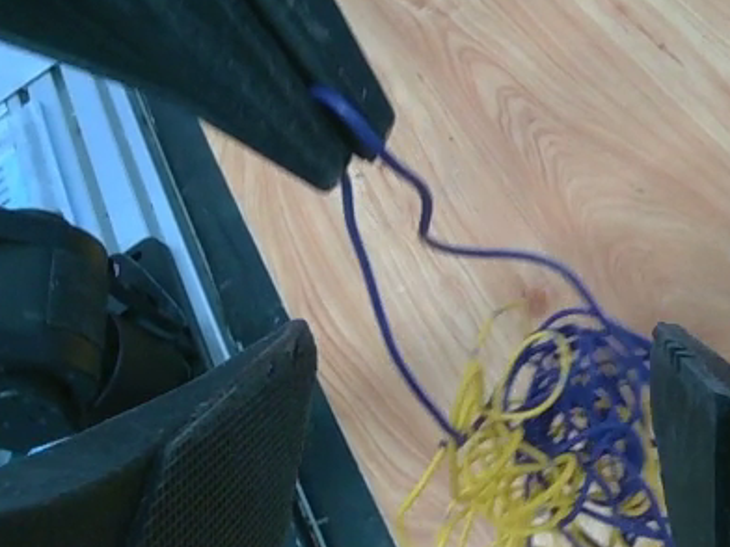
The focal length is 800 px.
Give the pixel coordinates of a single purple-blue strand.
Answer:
[364,138]

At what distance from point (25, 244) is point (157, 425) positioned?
0.931 ft

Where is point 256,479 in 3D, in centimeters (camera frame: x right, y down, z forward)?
(-1.5, 2.9, 12.0)

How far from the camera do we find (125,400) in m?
0.402

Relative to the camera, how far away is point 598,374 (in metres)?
0.351

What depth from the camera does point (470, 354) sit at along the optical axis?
391mm

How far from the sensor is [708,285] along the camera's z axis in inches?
13.67

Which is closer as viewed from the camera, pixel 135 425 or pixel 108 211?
pixel 135 425

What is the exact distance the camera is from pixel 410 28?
0.499 m

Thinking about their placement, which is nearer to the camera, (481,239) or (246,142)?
(246,142)

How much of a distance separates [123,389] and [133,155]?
0.220m

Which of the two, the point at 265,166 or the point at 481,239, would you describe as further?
the point at 265,166

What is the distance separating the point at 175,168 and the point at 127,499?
1.615 feet

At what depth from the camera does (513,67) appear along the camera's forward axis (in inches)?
17.71

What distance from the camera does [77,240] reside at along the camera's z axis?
374 millimetres

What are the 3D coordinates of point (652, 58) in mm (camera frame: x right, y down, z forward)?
(155, -117, 409)

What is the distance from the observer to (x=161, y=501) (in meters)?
0.090

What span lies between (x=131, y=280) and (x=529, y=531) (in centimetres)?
27.0
